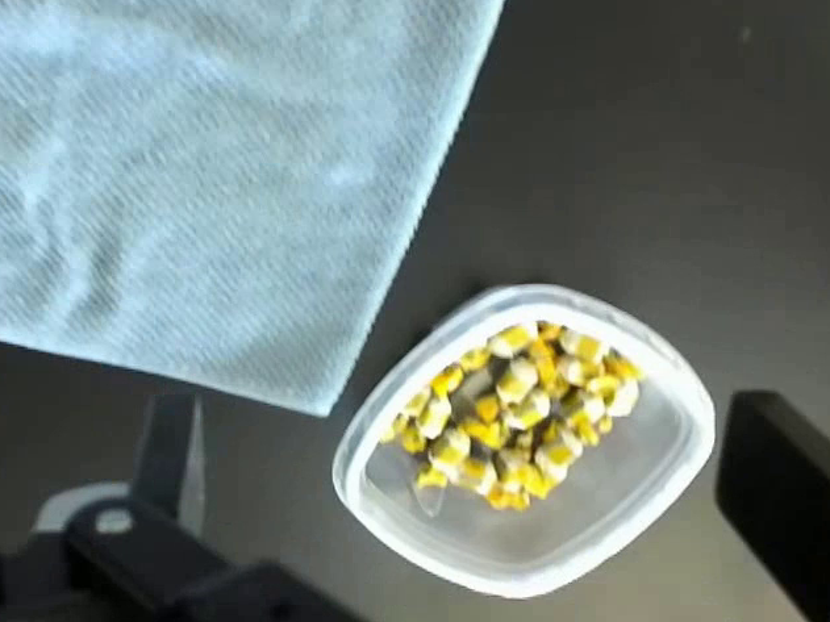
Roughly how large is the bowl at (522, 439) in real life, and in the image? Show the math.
Physical size ~ 17.3 cm
Opposite edges: (409, 559), (643, 325)
Apparent size = sqrt((643 - 409)**2 + (559 - 325)**2) = 331 px
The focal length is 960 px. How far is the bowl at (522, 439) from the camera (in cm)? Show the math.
Distance from the camera = focal length * physical size / apparent size = 960 * 17.3 / 331 = 50.2 cm
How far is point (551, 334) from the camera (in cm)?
50.7
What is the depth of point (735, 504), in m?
0.16
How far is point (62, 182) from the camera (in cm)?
44.8
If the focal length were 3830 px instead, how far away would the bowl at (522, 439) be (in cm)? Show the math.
Distance from the camera = focal length * physical size / apparent size = 3830 * 17.3 / 331 = 200.2 cm
